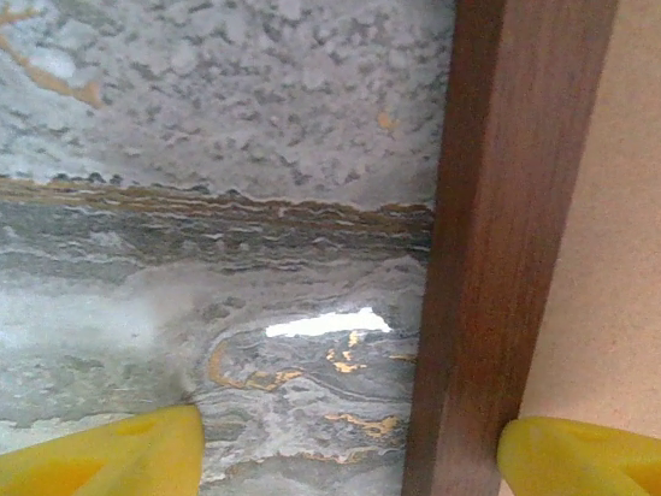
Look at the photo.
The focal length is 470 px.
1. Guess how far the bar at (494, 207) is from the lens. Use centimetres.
6.4
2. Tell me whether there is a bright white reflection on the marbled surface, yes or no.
Yes, a bright white reflection shows on the marbled surface.
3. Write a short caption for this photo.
Yellow gripper fingers hover over a brown wooden strip beside a grey marbled surface.
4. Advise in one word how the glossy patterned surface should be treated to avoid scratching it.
Gently
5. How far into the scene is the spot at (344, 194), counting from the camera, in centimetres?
7.7
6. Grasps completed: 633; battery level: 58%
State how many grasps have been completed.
633 grasps have been completed.
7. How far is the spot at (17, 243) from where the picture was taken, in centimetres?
7.4
